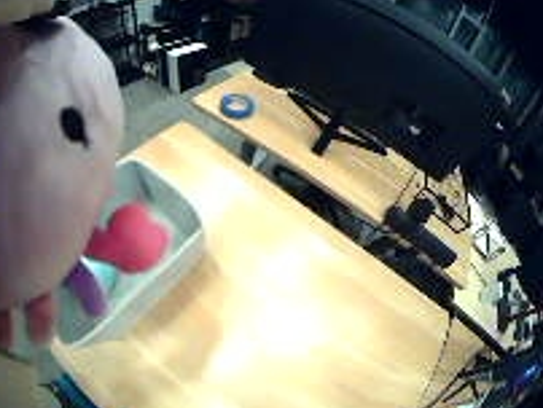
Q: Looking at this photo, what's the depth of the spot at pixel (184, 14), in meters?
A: 1.497 meters.
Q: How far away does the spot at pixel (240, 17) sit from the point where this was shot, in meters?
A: 1.836 meters.
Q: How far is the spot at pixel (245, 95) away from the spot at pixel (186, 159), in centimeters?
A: 31.8 centimeters.
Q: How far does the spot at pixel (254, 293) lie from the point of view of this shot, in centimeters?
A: 45.7 centimeters.
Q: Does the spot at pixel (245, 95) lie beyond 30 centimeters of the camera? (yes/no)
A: Yes.
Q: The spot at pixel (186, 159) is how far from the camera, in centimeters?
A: 57.2 centimeters.
